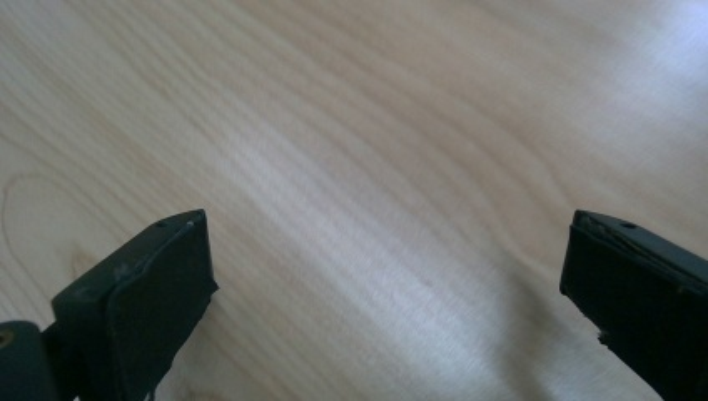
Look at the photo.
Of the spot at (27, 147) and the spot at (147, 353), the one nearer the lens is the spot at (147, 353).
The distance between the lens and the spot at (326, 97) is 14.1 cm.
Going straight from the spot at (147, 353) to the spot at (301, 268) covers 5.1 cm.
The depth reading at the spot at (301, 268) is 10.9 cm.
